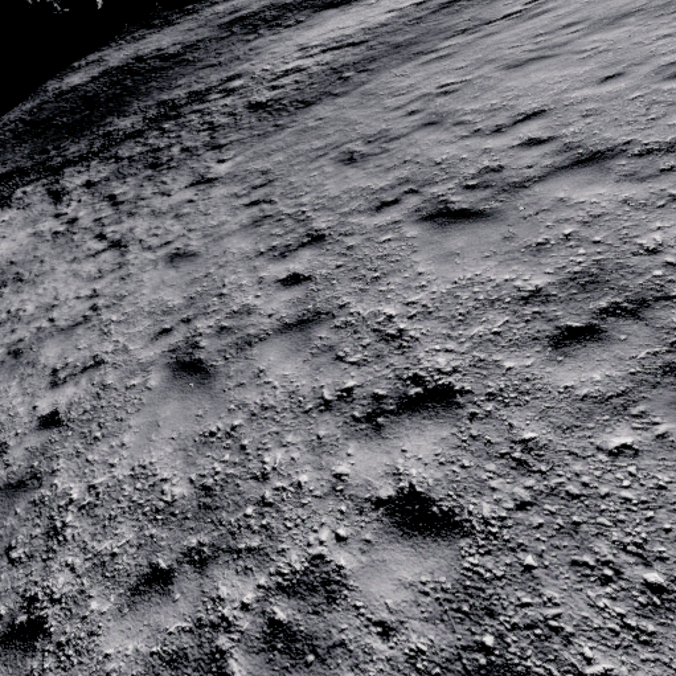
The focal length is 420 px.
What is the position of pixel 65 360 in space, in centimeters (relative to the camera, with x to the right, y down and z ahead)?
(-479, 42, 765)

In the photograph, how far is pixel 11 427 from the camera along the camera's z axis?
6.64 metres

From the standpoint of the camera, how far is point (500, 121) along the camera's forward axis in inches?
290

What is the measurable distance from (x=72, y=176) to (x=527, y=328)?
79.8ft

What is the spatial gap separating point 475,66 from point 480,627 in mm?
11629

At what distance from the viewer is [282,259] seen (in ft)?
22.9

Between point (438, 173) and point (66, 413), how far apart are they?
6715 millimetres

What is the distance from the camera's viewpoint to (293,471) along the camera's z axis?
3.75m

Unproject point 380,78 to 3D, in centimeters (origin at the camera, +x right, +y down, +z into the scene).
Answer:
(133, -791, 1333)

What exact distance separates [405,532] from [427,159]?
6468 mm

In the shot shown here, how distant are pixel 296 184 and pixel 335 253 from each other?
373 centimetres

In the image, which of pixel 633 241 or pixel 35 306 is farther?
pixel 35 306

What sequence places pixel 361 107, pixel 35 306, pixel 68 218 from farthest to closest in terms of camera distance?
pixel 68 218 → pixel 361 107 → pixel 35 306

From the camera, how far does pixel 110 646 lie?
3.26m

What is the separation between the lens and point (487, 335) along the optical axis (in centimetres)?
394

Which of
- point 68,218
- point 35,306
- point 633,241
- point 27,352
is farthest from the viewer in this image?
point 68,218

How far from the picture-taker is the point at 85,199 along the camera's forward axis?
1788 centimetres

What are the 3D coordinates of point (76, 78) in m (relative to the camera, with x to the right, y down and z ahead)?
(-23.34, -23.07, 39.97)

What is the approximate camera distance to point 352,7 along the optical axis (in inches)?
1030

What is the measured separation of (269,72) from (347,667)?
78.8ft

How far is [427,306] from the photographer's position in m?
4.60

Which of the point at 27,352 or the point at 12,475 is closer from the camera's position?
the point at 12,475

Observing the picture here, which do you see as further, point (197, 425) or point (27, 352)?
point (27, 352)
